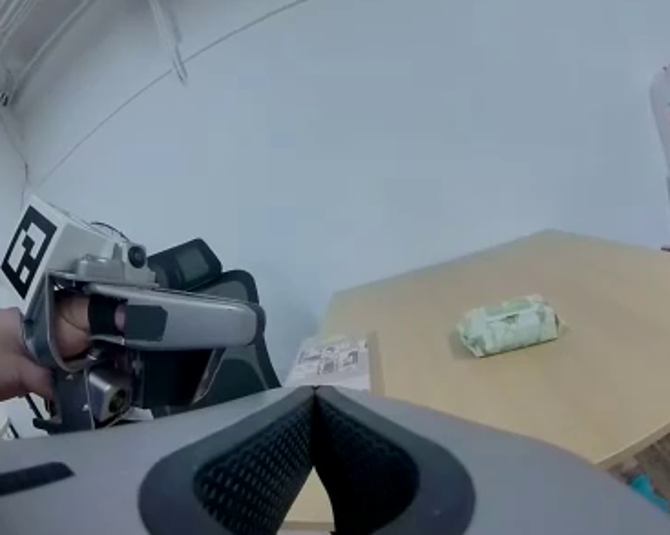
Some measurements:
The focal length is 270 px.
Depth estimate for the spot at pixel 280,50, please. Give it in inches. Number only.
41.8

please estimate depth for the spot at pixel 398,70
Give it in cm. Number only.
102.1

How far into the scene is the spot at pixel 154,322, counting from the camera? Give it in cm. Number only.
13.0

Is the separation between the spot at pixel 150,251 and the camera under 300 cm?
yes

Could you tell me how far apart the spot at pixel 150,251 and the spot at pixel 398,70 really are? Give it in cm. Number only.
157.8

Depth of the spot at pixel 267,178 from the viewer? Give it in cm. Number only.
120.0

